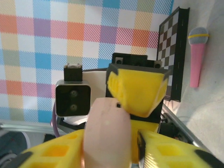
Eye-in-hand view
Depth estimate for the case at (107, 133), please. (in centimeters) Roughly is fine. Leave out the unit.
8
